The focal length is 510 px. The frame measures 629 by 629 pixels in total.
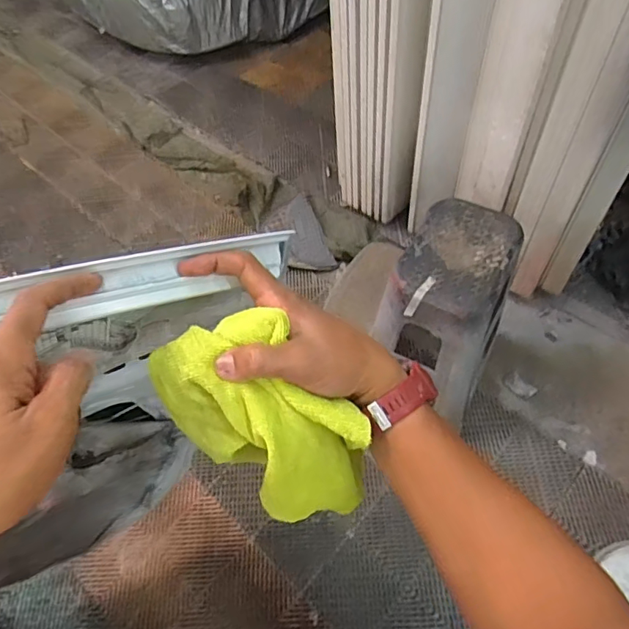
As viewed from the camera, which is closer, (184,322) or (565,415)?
(184,322)

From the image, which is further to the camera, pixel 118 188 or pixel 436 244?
pixel 118 188

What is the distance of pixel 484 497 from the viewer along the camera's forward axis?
1.142ft

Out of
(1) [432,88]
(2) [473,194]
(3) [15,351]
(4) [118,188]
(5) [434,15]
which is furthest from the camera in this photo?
(4) [118,188]

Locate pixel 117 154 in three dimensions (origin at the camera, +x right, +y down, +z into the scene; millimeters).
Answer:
(-927, -754, 2381)

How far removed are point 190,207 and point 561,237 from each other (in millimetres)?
1466

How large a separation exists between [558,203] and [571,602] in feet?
4.21

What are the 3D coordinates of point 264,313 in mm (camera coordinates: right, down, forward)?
(-35, -1, 357)

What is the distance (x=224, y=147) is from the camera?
234.4 cm

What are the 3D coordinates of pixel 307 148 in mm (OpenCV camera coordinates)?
(-31, -737, 2243)

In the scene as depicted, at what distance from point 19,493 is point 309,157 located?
2124 mm

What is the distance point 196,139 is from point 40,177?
744 millimetres

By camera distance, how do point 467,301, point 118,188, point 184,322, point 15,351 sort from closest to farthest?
point 15,351
point 184,322
point 467,301
point 118,188

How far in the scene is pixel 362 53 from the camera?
4.763ft

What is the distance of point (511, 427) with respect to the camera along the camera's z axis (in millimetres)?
1546

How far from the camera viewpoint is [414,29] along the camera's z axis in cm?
130.2

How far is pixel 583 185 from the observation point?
4.293 ft

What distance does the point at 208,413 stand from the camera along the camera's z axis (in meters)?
0.37

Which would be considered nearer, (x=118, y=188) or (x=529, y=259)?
(x=529, y=259)

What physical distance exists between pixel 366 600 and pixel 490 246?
960 millimetres

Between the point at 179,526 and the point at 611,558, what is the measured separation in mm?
1119

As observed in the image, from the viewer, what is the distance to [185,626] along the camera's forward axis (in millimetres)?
1348

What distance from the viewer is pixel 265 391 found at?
1.163 feet
